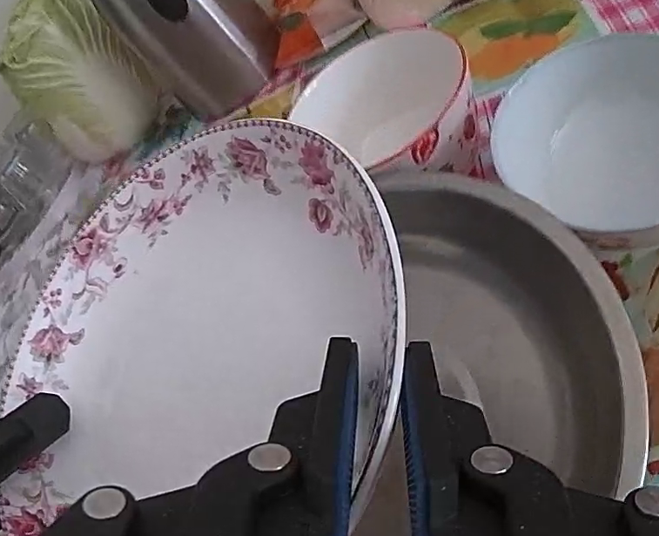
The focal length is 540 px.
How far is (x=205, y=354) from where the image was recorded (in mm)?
189

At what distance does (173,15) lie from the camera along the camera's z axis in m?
0.381

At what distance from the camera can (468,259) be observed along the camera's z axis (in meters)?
0.226

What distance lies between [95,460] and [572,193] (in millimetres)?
229

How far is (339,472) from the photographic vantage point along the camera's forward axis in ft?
0.270

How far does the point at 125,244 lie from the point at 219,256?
5.0 centimetres

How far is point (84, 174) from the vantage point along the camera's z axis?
63.9 cm

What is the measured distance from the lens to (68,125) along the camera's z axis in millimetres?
523

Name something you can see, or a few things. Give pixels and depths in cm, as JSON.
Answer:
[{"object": "pale blue bowl", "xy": [622, 130], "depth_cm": 21.7}, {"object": "steel basin", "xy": [519, 314], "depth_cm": 20.4}, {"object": "red-rimmed bowl", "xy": [378, 96], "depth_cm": 32.0}, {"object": "cabbage", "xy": [66, 70], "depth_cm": 48.0}]

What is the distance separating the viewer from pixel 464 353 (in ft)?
0.698

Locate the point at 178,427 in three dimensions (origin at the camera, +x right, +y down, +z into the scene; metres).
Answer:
(-0.053, 0.057, 0.179)

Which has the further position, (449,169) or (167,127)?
(167,127)

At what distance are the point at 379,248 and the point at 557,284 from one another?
0.082m

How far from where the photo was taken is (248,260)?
19.3 centimetres

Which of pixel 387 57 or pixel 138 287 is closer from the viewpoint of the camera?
pixel 138 287

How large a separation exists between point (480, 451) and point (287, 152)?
0.405 feet

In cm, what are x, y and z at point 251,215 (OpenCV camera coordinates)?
(-2.9, -1.9, 19.5)

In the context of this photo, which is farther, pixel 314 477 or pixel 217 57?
pixel 217 57
